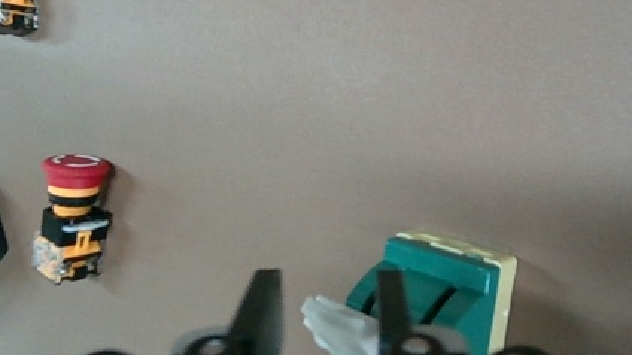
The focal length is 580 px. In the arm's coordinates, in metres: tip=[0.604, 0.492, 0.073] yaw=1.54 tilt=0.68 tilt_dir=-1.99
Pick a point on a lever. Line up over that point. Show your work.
Lever: pixel (333, 331)
Going straight down, the gripper lands at: (368, 302)
Error right in the image: about -0.008 m
Error up in the image: about -0.008 m
Image right, in the arm's axes = (cos(yaw), sin(yaw)) = (cos(1.54), sin(1.54)) = (0.031, 1.000)
Image up, in the arm's axes = (-sin(yaw), cos(yaw)) = (-1.000, 0.031)
Move = error right * image right + error up * image up = -0.008 * (0.031, 1.000) + (-0.008) * (-1.000, 0.031) = (0.008, -0.008) m
Goal = tip + move = (0.604, 0.492) + (0.008, -0.008) = (0.612, 0.484) m
Distance to move = sqrt(0.008^2 + (-0.008)^2) = 0.011 m
Lined up before the move (within 0.02 m)? 0.011 < 0.02, so yes
